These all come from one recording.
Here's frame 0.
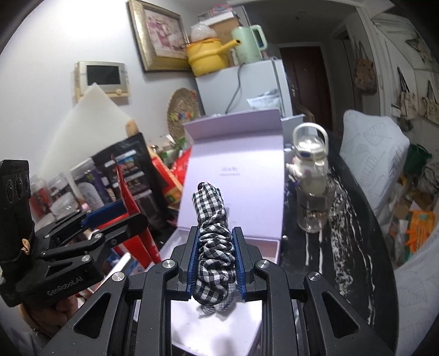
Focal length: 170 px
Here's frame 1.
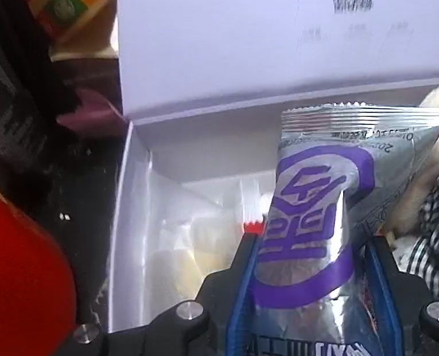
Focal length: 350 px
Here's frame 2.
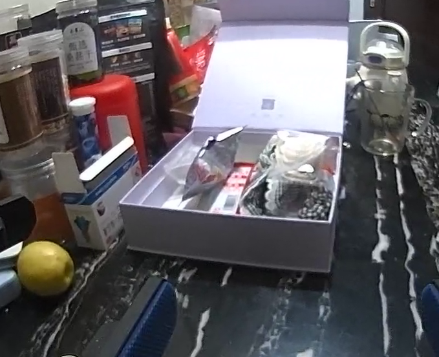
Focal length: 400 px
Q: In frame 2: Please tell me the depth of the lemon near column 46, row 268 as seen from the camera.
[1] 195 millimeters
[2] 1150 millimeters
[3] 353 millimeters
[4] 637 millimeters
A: 3
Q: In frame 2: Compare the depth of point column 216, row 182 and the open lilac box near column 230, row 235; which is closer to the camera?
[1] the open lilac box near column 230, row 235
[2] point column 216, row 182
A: 1
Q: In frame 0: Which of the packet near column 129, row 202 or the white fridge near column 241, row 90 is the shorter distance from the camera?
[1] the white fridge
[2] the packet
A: 2
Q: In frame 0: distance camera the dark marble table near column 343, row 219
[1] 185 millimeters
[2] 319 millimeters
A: 2
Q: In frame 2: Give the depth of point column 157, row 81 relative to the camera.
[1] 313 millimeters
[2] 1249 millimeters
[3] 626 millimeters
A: 3
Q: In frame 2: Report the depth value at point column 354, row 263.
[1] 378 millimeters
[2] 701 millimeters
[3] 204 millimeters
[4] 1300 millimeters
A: 1
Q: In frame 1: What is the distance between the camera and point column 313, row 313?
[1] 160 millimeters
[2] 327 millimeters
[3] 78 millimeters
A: 3
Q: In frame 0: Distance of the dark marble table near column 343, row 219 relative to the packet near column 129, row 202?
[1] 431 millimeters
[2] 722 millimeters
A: 1
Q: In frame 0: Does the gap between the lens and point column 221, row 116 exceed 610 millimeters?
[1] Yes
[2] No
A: 2
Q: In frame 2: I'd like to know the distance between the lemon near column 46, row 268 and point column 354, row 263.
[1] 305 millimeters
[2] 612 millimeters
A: 1
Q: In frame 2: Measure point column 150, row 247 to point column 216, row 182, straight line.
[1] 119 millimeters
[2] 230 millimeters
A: 1
